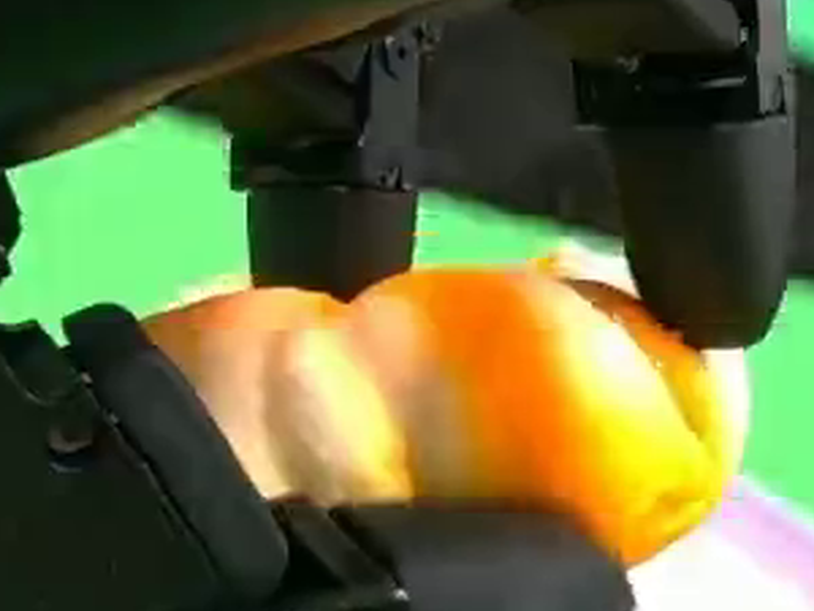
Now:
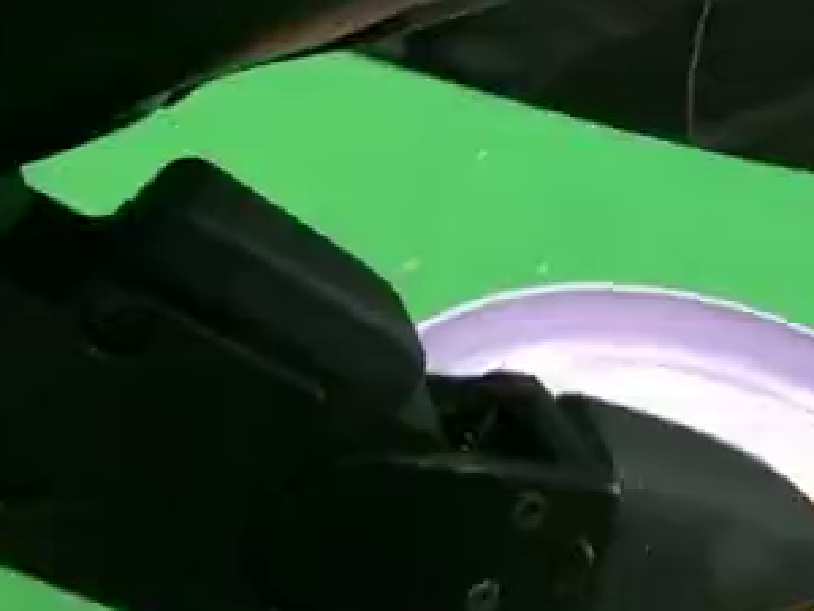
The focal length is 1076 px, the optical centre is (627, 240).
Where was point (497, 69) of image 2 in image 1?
[445, 172]
